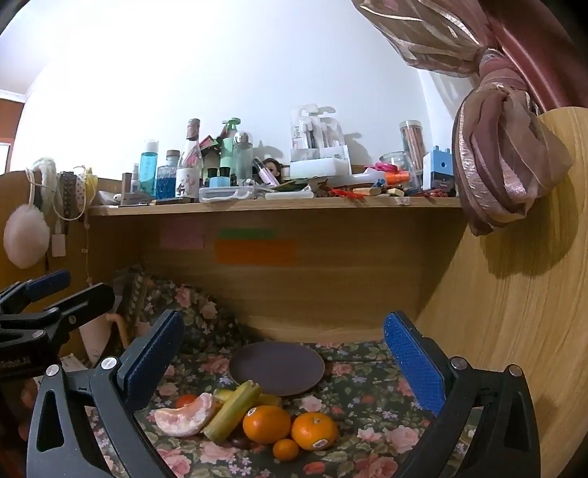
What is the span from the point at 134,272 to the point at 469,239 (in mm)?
674

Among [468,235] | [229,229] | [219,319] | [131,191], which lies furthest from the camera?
[229,229]

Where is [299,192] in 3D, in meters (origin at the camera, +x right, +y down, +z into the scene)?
(0.008, -0.066, 0.331)

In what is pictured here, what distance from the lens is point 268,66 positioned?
527mm

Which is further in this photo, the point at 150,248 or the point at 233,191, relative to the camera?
the point at 150,248

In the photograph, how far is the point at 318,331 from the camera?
55.8cm

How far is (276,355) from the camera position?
18.73 inches

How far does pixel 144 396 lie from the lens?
0.06 metres

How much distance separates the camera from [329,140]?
48.1 centimetres

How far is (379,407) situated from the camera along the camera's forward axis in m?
0.31

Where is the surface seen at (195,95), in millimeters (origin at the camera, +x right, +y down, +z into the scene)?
(-283, -426, 557)

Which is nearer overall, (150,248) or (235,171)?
(235,171)

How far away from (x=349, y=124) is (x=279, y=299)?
0.46 meters

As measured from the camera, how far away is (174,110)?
567 mm

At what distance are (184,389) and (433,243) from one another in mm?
576

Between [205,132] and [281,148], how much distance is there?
0.22 meters

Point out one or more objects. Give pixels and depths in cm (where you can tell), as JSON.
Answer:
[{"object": "side wall", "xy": [512, 319]}, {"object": "plate", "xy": [277, 367], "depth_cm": 43.7}, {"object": "grapefruit segment", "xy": [185, 416], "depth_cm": 22.9}, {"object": "oranges", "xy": [266, 424], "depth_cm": 23.1}, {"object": "tied curtain", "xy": [501, 162]}, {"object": "pink pom-pom", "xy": [25, 237]}]

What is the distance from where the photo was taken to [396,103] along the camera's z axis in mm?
500
